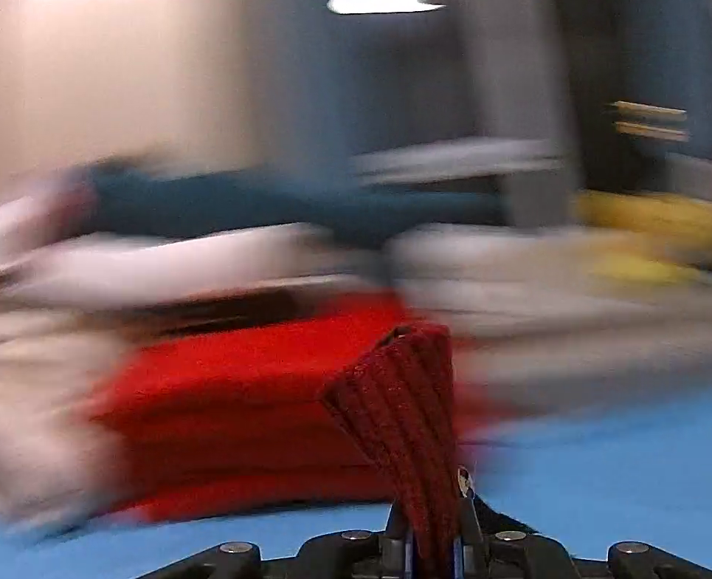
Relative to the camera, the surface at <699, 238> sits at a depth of 49 in.
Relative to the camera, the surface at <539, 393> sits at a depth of 42 in.
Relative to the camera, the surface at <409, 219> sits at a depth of 37 in.
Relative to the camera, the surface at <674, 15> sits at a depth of 64 in.
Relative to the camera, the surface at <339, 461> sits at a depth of 31 in.
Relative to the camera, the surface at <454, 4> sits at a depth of 82 in.
